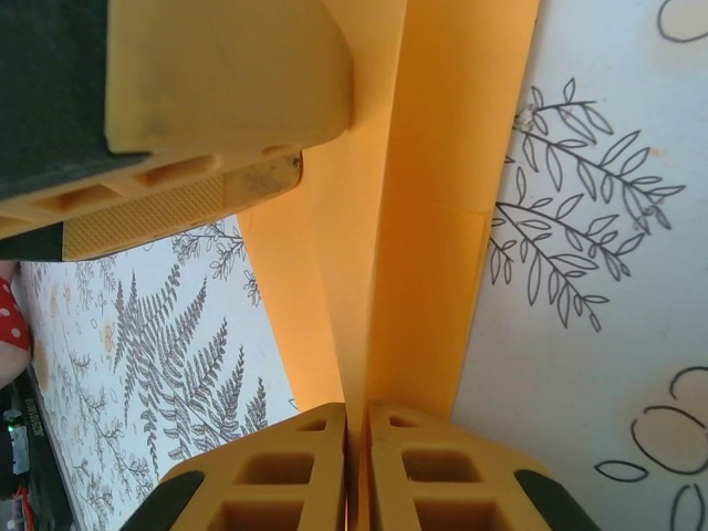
the spot at 652,389 depth value (m) = 0.063
Euclidean the spot at 164,303–the spot at 646,472 (m) = 0.166
the spot at 480,180 depth from viewpoint (m) = 0.077
less depth (the spot at 54,282 vs the spot at 187,248) = spot at 187,248
camera-nearest of the spot at 164,303 and the spot at 646,472 = spot at 646,472
the spot at 480,180 → the spot at 187,248 length (m) = 0.120
the spot at 534,186 distance from lens (m) = 0.073
